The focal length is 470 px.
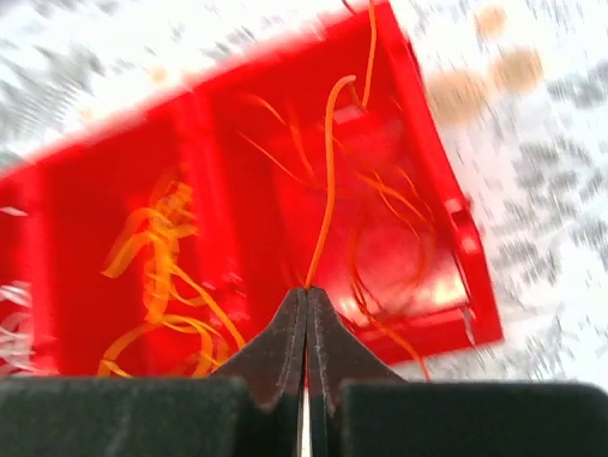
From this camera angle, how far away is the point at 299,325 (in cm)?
11.0

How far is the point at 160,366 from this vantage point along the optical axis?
0.317 m

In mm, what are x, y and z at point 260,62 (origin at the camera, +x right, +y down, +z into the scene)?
(-23, -89, 257)

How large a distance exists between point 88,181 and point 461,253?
0.245 meters

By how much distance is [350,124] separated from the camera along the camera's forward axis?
0.312 metres

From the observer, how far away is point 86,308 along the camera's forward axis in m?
0.291

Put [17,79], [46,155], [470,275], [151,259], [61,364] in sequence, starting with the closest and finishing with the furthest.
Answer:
[470,275], [61,364], [46,155], [151,259], [17,79]

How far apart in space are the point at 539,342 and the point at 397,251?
0.092 meters

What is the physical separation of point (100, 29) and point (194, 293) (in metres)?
0.264

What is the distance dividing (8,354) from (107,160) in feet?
0.516

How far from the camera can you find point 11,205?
327 millimetres

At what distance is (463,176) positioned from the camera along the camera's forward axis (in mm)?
283

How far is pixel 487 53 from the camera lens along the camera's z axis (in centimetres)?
29.3

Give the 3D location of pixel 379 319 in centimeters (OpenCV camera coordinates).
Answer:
(4.5, 5.4, 27.8)

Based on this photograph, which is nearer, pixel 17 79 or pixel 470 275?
pixel 470 275

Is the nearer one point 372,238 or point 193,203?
point 193,203

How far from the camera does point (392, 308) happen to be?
277 mm

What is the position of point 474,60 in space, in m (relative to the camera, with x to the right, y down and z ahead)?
(0.107, -0.105, 0.295)

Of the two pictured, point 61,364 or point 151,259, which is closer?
point 61,364

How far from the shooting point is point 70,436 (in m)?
0.032

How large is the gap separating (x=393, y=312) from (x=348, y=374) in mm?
203

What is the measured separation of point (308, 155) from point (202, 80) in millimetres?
86

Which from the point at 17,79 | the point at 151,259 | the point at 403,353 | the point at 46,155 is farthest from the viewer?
the point at 17,79
